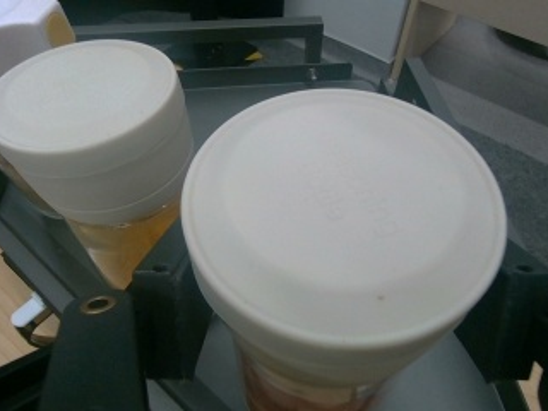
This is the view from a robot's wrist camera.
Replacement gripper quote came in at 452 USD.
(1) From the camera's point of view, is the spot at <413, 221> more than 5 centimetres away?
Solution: Yes.
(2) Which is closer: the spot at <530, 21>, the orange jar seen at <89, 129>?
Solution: The orange jar seen at <89, 129>.
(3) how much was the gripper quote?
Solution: The quote was 452 USD.
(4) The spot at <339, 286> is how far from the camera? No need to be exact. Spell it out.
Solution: Five centimetres.
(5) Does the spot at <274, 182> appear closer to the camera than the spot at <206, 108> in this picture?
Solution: Yes.
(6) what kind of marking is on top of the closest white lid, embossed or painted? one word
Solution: Embossed
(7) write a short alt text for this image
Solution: Close view of white-lidded containers sitting in a dark grey frame.
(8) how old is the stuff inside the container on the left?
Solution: can't tell from a photo
